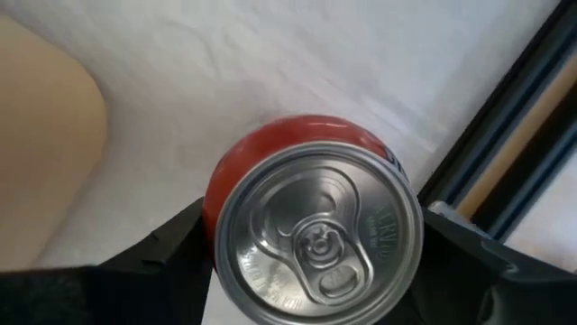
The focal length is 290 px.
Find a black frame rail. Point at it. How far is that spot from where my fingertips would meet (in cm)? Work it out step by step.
Where the fingertips would meet: pixel (316, 214), depth ≈ 10.9 cm
Black frame rail: pixel (505, 135), depth ≈ 22.1 cm
Forward = object depth - fingertip depth = 22.1 - 10.9 = 11.2 cm
Right of the fingertips ≈ 15.5 cm
Down from the fingertips ≈ -4.0 cm
Total distance = sqrt(forward^2 + right^2 + down^2) = sqrt(11.2^2 + 15.5^2 + (-4.0)^2) = 19.5 cm
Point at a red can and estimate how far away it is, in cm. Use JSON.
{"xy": [315, 239], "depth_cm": 8.0}
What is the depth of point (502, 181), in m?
0.242
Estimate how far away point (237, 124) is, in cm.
20.8
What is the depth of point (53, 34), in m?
0.180
